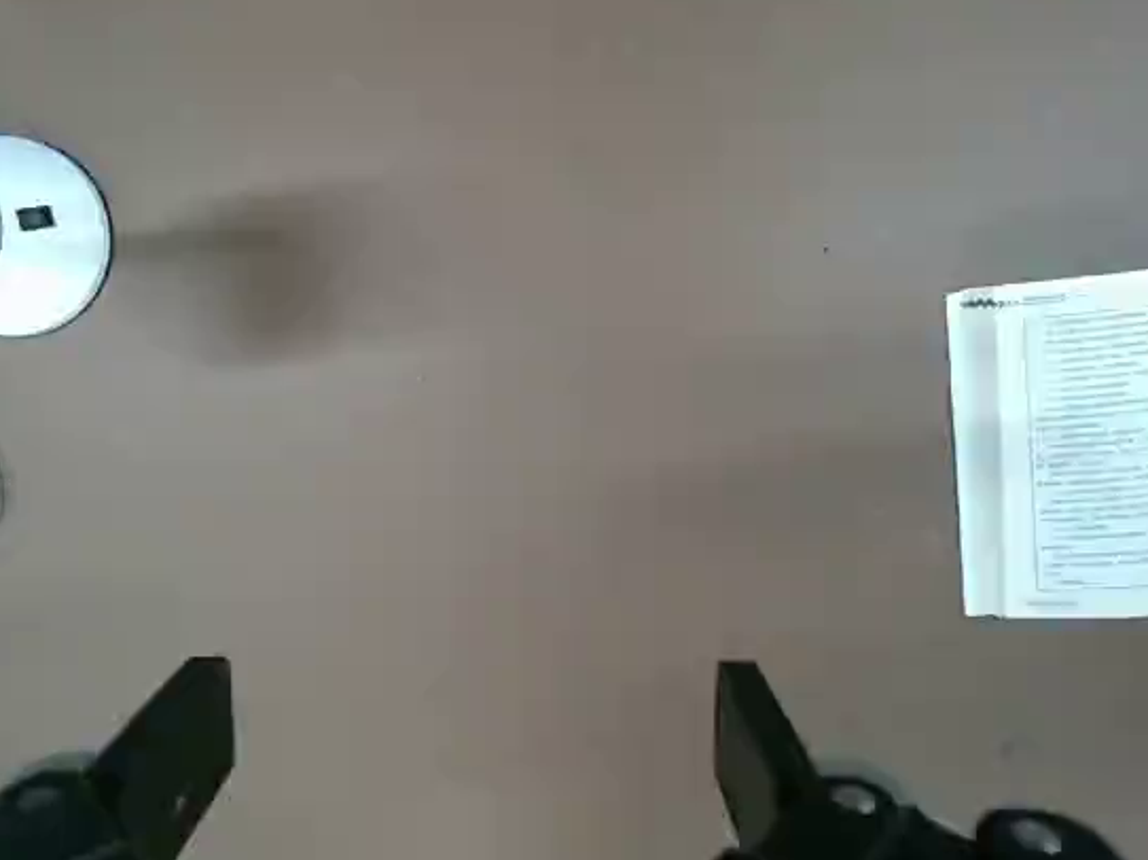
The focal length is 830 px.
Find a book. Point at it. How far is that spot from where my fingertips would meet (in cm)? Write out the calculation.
Where the fingertips would meet: pixel (479, 671), depth ≈ 15.6 cm
Book: pixel (1072, 371), depth ≈ 55.7 cm
Forward = object depth - fingertip depth = 55.7 - 15.6 = 40.1 cm
Right of the fingertips ≈ 38.5 cm
Down from the fingertips ≈ -7.4 cm
Distance = √(forward² + right² + down²) = √(40.1² + 38.5² + (-7.4)²) = 56.1 cm
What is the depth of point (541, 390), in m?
0.593
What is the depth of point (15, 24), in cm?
57.3
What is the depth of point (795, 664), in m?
0.608
